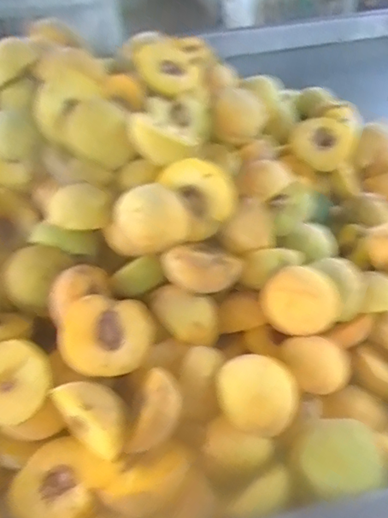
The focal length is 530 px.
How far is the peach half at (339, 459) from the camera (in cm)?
42.0
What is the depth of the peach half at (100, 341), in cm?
45.6
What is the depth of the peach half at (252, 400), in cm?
43.6
